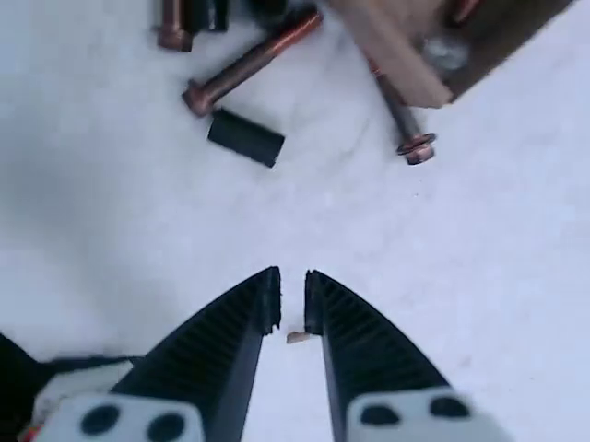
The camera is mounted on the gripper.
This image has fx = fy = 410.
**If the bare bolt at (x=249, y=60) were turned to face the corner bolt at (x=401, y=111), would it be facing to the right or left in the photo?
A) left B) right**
B) right

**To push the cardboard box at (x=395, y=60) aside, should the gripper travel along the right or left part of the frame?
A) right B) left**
A) right

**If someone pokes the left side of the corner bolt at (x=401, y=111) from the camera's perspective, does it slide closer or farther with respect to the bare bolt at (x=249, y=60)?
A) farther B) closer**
A) farther

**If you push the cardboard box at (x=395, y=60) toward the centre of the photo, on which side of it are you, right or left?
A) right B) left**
A) right

